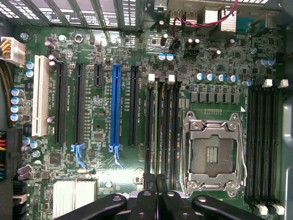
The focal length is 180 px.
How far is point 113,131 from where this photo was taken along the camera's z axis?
202mm

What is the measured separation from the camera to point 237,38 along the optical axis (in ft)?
0.728

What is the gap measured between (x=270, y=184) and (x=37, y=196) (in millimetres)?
280

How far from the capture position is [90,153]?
0.208 meters

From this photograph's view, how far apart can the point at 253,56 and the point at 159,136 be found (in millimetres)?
155

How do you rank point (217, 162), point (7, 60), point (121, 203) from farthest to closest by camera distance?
point (217, 162) → point (7, 60) → point (121, 203)

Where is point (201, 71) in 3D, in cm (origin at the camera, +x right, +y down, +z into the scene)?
(6.8, -5.0, 21.8)

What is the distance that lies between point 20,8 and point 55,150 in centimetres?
14.9

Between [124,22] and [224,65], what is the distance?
12.8 centimetres

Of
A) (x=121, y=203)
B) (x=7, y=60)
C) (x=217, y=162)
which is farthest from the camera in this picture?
(x=217, y=162)

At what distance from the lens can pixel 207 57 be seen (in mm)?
219

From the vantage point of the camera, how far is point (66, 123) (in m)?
0.206

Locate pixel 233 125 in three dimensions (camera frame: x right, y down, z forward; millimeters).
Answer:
(105, 15, 216)

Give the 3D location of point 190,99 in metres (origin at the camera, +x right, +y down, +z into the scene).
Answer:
(0.053, -0.014, 0.217)

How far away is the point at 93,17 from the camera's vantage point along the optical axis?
186 millimetres

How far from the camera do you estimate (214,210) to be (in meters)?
0.084

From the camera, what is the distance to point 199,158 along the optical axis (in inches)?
8.47

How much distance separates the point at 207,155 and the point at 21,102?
22.3 centimetres

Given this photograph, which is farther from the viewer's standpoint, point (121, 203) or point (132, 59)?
point (132, 59)

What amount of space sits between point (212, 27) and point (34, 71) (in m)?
0.204

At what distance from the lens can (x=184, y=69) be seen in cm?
21.6

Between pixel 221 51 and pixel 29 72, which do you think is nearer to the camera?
pixel 29 72
